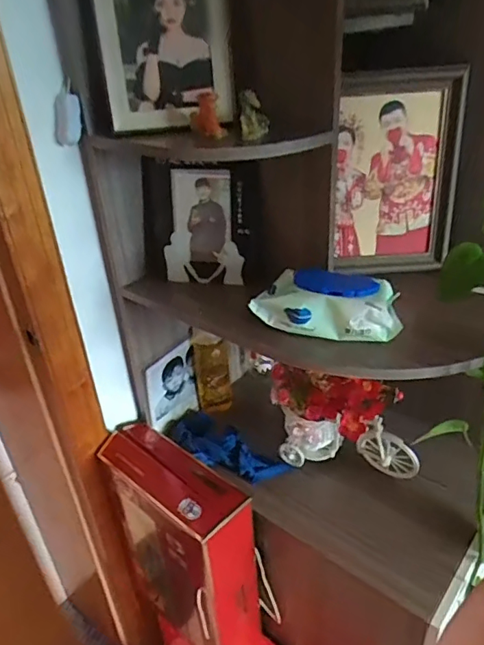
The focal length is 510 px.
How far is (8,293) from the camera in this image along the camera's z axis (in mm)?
777

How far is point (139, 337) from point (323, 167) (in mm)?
453

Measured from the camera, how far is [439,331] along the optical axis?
794 millimetres

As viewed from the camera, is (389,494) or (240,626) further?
(240,626)

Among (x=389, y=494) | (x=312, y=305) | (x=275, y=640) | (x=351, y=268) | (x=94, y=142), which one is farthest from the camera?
(x=275, y=640)

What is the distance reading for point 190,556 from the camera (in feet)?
2.79

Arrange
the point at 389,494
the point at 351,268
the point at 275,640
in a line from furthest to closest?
the point at 275,640 > the point at 389,494 > the point at 351,268

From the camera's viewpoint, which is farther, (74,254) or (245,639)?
(245,639)

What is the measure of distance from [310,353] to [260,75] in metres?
0.39

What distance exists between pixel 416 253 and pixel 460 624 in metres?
0.60

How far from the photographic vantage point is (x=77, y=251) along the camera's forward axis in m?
0.84

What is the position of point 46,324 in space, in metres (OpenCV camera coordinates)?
(-0.308, 0.003, 0.806)

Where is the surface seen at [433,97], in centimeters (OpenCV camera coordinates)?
(24.5, -28.8, 65.5)

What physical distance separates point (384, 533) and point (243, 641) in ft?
1.45

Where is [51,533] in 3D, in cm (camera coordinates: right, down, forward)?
(-48.0, 53.1, 128.7)

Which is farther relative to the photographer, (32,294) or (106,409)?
(106,409)

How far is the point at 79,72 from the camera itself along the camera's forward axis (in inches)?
27.05

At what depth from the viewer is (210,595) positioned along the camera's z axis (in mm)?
872

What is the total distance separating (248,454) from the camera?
3.242 ft

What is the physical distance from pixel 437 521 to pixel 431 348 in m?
0.34

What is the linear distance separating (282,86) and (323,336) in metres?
0.34

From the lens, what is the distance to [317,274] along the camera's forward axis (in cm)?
70.8

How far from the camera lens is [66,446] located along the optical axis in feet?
3.08
